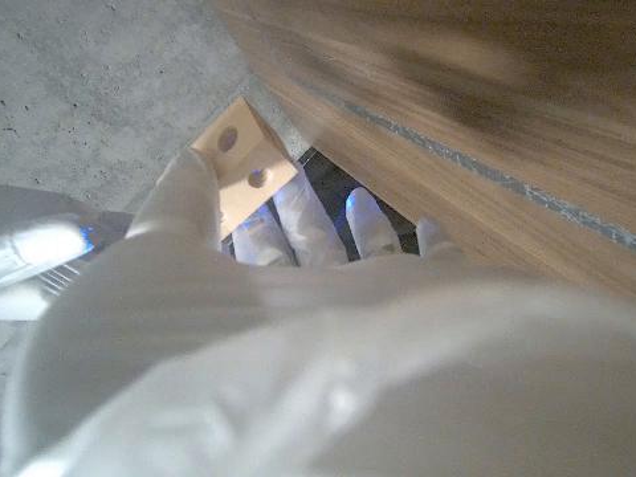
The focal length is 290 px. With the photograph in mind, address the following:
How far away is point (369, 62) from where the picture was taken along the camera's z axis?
10.78 inches

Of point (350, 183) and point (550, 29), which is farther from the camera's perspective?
point (350, 183)

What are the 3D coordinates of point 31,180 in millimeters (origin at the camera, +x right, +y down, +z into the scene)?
(-555, -102, 593)

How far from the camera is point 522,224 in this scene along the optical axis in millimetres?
258

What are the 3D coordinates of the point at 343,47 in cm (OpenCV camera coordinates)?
(2.6, -17.0, 28.9)

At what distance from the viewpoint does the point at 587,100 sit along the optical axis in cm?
13.9

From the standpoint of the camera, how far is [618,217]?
173 millimetres

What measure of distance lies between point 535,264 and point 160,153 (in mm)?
723

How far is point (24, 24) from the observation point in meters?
0.496

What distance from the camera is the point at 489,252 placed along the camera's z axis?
36.0 cm

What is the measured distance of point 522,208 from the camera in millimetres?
242

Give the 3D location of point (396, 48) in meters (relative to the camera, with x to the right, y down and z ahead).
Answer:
(0.061, -0.133, 0.227)

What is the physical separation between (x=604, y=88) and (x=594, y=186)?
0.206ft

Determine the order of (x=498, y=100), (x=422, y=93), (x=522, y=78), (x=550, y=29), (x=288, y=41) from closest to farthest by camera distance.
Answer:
(x=550, y=29)
(x=522, y=78)
(x=498, y=100)
(x=422, y=93)
(x=288, y=41)

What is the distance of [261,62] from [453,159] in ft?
1.520

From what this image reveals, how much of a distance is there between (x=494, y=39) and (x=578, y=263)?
18.4cm

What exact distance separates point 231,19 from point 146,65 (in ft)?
0.645

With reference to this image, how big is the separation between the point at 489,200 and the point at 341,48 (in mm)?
199

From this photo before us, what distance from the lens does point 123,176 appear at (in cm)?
66.8

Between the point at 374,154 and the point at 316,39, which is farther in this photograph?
the point at 374,154

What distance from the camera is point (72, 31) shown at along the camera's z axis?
20.65 inches

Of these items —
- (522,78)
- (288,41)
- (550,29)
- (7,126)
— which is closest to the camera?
(550,29)

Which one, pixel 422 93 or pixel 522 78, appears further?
pixel 422 93
